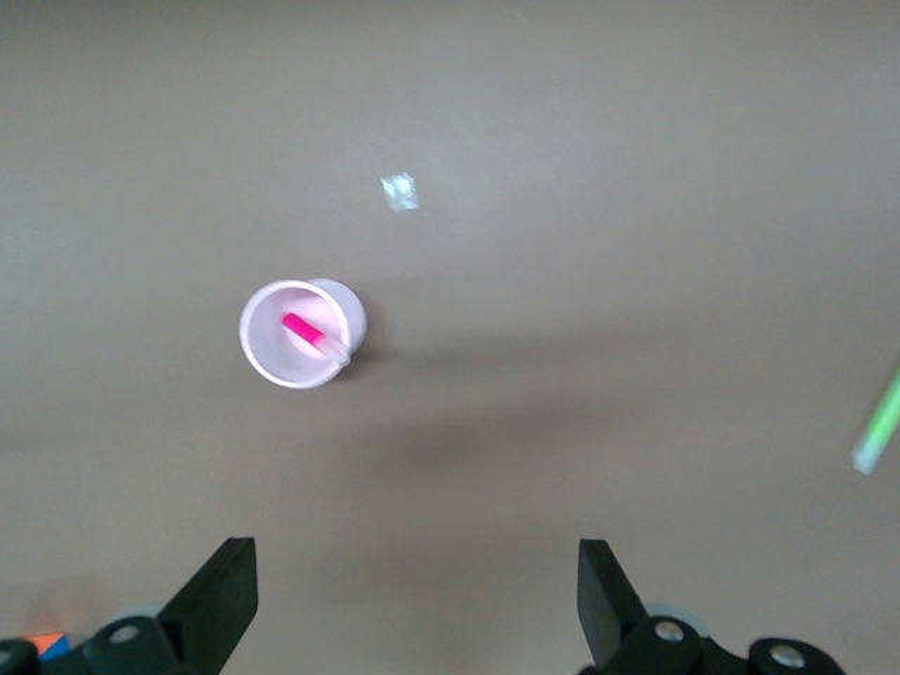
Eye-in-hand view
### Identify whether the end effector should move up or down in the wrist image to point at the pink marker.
up

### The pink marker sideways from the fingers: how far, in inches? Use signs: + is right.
-3.8

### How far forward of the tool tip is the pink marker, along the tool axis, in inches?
12.7

